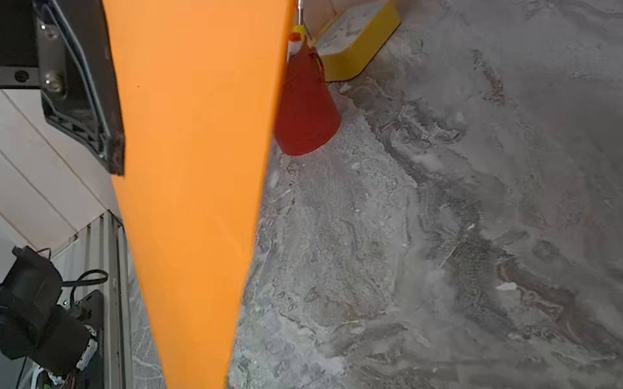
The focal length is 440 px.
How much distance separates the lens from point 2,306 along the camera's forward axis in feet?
1.235

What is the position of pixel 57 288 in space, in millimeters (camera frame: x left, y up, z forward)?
(282, -97, 434)

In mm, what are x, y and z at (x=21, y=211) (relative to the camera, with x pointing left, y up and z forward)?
(522, -28, 698)

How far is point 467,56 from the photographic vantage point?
1.926 ft

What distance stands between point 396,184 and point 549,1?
300 mm

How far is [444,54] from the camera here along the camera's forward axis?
0.613 meters

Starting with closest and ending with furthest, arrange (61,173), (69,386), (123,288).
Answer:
1. (69,386)
2. (123,288)
3. (61,173)

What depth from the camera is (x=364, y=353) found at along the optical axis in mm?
360

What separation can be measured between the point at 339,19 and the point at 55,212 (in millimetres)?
595

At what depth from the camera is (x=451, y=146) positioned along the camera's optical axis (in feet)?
1.597

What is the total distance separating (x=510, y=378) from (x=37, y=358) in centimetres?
44.7

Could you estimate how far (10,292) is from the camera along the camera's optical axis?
38.2 cm

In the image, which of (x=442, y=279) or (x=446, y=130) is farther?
(x=446, y=130)

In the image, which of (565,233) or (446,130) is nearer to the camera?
(565,233)

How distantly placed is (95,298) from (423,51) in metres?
0.561

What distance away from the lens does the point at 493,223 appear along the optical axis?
398mm

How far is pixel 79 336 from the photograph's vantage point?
18.35 inches

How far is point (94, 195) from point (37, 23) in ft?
2.194

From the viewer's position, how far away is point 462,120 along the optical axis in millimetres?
508

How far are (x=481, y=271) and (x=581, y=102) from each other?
0.631 feet

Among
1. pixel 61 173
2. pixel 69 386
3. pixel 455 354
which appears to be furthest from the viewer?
pixel 61 173

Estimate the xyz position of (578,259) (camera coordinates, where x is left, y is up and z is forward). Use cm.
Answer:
(-18.1, -4.3, 34.7)

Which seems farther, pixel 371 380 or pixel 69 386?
pixel 69 386
